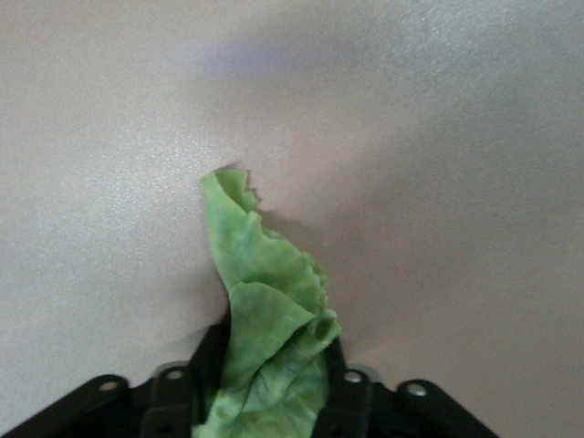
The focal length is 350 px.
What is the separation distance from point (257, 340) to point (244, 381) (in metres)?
0.019

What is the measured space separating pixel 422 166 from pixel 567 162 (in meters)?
0.057

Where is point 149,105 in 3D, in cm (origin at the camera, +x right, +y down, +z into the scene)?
(-5.4, -4.4, 13.0)

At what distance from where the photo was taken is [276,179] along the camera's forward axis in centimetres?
13.8

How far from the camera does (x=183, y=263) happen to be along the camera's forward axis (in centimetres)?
14.6

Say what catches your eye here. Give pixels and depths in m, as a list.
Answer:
- lettuce (269, 319): 0.127 m

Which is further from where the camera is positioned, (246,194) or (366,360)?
(366,360)

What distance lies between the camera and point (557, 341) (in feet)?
0.521

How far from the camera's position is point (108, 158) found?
13.5 cm

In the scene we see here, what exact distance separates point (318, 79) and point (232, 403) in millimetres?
126

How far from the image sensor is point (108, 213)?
5.52 inches

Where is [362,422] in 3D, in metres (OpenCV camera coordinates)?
(0.017, 0.051, 0.089)

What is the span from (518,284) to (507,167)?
0.169 feet

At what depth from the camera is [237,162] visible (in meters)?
0.136

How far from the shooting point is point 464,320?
0.508 feet

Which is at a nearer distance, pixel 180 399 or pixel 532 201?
pixel 180 399

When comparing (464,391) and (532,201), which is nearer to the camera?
(532,201)

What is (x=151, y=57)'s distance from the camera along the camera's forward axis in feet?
0.413
